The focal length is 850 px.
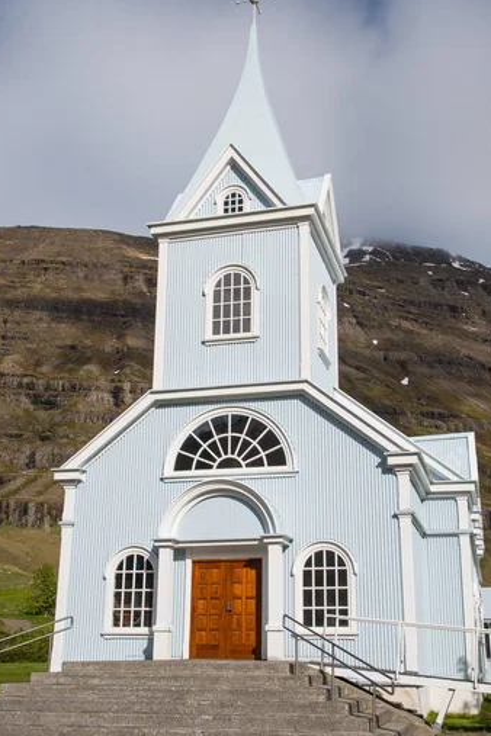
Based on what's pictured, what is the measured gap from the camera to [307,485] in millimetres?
18730

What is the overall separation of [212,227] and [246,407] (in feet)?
16.4

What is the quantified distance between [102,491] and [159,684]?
564 cm

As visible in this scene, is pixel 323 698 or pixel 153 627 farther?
pixel 153 627

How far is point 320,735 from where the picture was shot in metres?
13.0

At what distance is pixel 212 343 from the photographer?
2099cm

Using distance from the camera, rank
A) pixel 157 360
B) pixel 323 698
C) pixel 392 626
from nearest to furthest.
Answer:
pixel 323 698 < pixel 392 626 < pixel 157 360

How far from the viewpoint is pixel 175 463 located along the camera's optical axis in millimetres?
19919

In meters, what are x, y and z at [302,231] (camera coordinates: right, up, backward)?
(1.42, 3.38, -21.06)

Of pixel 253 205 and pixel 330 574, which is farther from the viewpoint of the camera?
pixel 253 205

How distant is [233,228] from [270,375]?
416cm

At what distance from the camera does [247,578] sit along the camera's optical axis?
61.6ft

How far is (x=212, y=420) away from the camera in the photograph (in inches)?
793

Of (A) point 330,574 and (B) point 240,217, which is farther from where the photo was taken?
(B) point 240,217

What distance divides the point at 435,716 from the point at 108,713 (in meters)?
7.34

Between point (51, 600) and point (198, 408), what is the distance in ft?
134

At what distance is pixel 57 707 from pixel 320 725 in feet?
15.8

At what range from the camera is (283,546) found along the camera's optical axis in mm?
18215

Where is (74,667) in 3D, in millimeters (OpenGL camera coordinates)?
(-3461, -6067, -17137)

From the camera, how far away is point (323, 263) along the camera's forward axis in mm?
23235

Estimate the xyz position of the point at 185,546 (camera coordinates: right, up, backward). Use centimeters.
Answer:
(-135, -399, -1889)

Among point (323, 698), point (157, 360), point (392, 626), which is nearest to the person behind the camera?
point (323, 698)

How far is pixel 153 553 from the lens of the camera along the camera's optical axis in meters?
19.1
